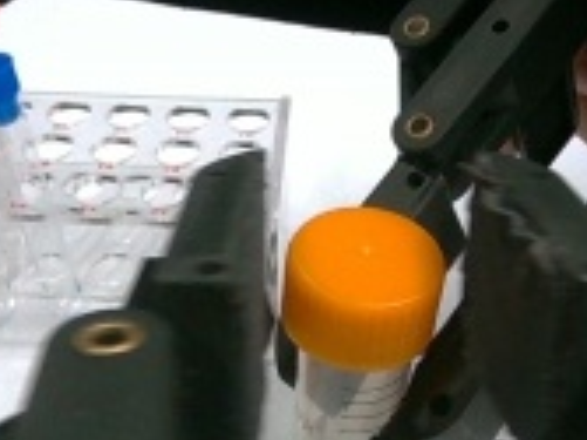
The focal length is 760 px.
Query: From where this photo was taken, how far away is the spot at pixel 472,65?
Result: Approximately 0.136 m.
Query: i need the depth for the orange cap seen at 363,283
Result: The orange cap seen at 363,283 sits about 0.095 m away.
Query: The spot at pixel 247,58 — depth?
Result: Roughly 0.486 m from the viewpoint.
Query: Is the spot at pixel 131,209 less than 0.18 m away from where the picture was taken? (yes/no)
Result: no
Query: How far from the camera would you say the spot at pixel 244,170 is?
Result: 0.098 m, roughly.
Query: Which one is more in the foreground, the spot at pixel 103,234 or the spot at pixel 342,128?
Result: The nearer one is the spot at pixel 103,234.
Query: What's the distance from my viewpoint to the spot at pixel 82,135?
Result: 0.294 m from the camera.
